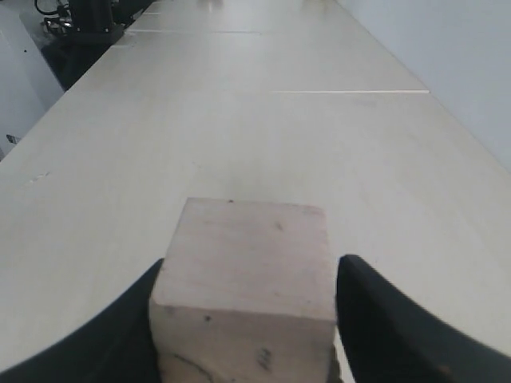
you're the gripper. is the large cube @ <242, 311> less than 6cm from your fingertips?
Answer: yes
